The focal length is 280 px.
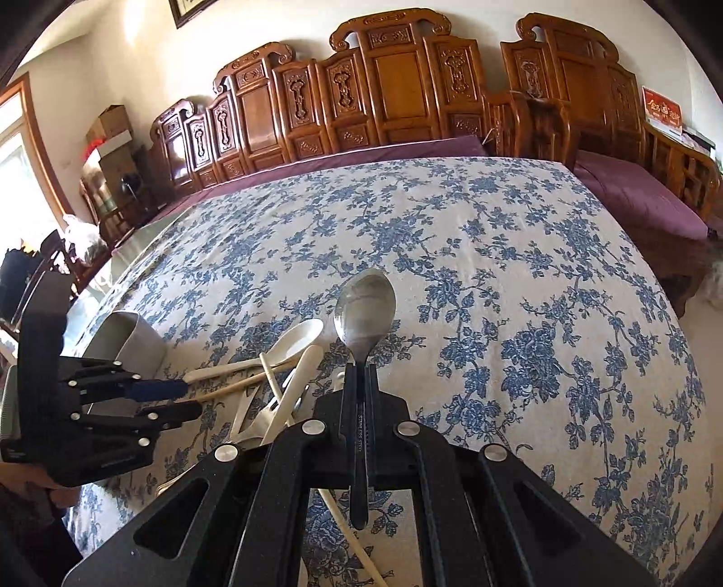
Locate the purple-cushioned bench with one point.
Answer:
(632, 198)

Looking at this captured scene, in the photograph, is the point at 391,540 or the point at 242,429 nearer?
the point at 391,540

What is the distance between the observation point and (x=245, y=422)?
0.190 metres

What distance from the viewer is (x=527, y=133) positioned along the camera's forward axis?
443 millimetres

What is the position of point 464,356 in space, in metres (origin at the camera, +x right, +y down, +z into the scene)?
(0.076, 0.038, 0.191)

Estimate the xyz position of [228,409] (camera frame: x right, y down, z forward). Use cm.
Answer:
(-10.8, 8.7, 20.0)

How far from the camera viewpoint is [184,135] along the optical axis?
4.059ft

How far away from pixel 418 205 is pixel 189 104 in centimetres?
169.1

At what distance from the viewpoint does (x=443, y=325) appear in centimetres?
21.5

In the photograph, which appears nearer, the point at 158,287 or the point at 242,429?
the point at 242,429

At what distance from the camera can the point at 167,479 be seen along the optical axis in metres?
0.158

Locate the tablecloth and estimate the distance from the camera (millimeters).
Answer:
(520,280), 227 millimeters

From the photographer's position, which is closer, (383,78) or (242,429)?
(242,429)

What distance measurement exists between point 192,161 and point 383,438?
6.161 feet

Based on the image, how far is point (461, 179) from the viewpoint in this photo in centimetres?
39.9

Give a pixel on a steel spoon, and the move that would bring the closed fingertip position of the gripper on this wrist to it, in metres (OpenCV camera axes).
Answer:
(365, 310), offset (0.002, -0.034, 0.002)

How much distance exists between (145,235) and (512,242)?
0.991 m

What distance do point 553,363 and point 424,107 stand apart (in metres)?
1.128

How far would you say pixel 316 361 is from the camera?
19.1 cm

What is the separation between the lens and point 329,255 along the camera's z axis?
0.317 meters
